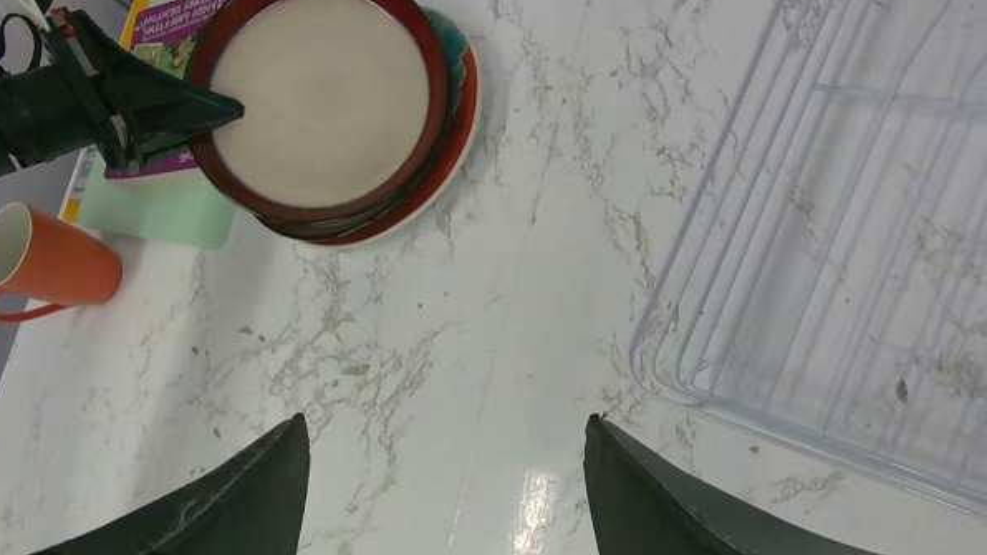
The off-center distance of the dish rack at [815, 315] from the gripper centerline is 21.2 cm to the right.
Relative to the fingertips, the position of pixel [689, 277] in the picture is higher.
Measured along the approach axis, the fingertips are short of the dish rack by 17.2 cm.
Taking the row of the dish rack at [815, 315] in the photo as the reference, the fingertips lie below it.
